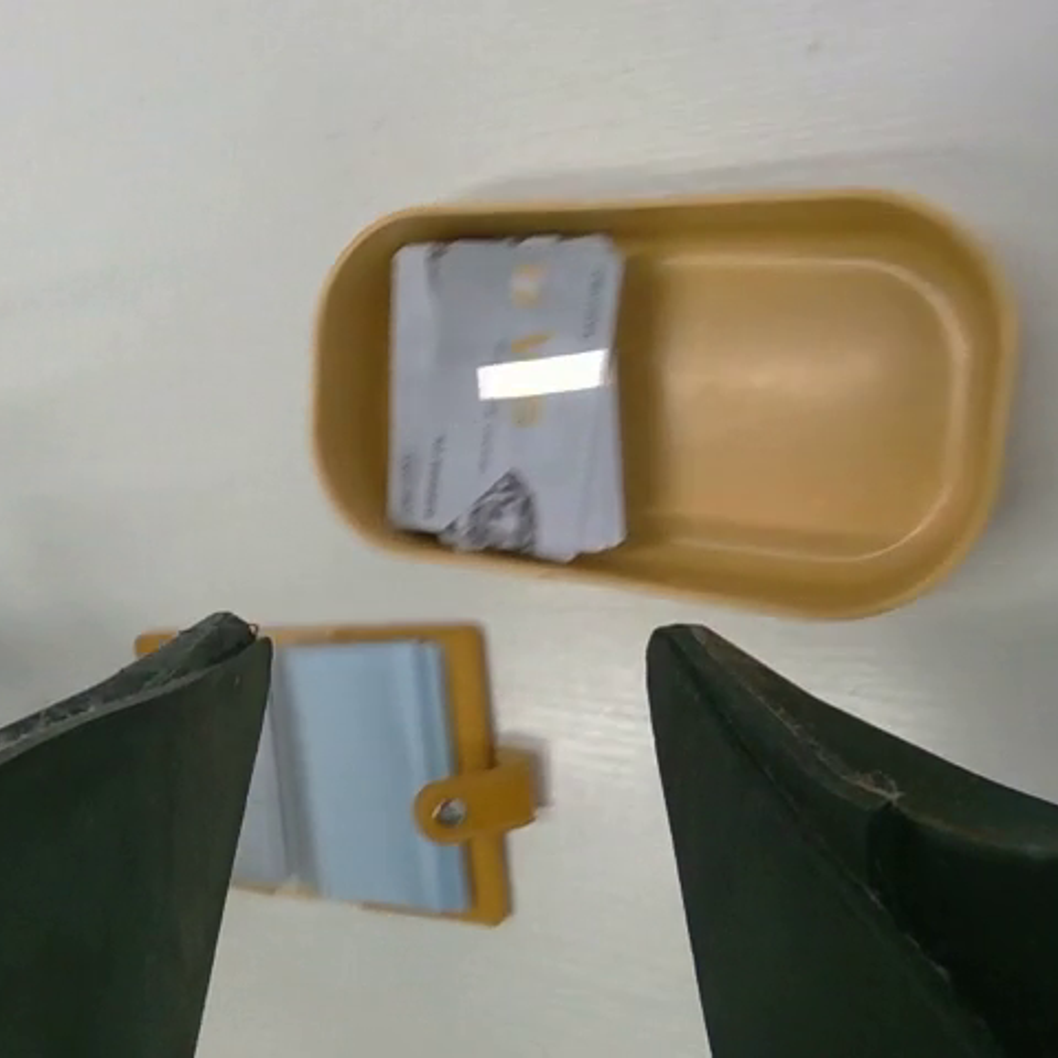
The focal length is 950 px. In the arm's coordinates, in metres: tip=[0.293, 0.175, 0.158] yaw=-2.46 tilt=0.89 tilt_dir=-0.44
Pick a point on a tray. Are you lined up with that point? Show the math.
Tray: pixel (816, 309)
Spot straight below the gripper: (695, 547)
Error right in the picture ≈ 0.031 m
Error up in the picture ≈ 0.068 m
Picture right, in the arm's axes = (cos(yaw), sin(yaw)) = (cos(-2.46), sin(-2.46)) = (-0.777, -0.630)
Picture up, in the arm's axes = (-sin(yaw), cos(yaw)) = (0.630, -0.777)
Move = error right * picture right + error up * picture up = 0.031 * (-0.777, -0.630) + 0.068 * (0.630, -0.777) = (0.019, -0.072) m
Goal = tip + move = (0.293, 0.175) + (0.019, -0.072) = (0.312, 0.103) m
Distance to move = sqrt(0.019^2 + (-0.072)^2) = 0.074 m
Lined up (within 0.02 m)? 0.074 >= 0.02, so no
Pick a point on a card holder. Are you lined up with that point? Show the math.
Card holder: pixel (389, 792)
Spot straight below the gripper: (695, 547)
Error right in the picture ≈ -0.103 m
Error up in the picture ≈ -0.092 m
Picture right, in the arm's axes = (cos(yaw), sin(yaw)) = (cos(-2.46), sin(-2.46)) = (-0.777, -0.630)
Picture up, in the arm's axes = (-sin(yaw), cos(yaw)) = (0.630, -0.777)
Move = error right * picture right + error up * picture up = -0.103 * (-0.777, -0.630) + (-0.092) * (0.630, -0.777) = (0.022, 0.136) m
Goal = tip + move = (0.293, 0.175) + (0.022, 0.136) = (0.315, 0.311) m
Distance to move = sqrt(0.022^2 + 0.136^2) = 0.138 m
Lined up (within 0.02 m)? 0.138 >= 0.02, so no
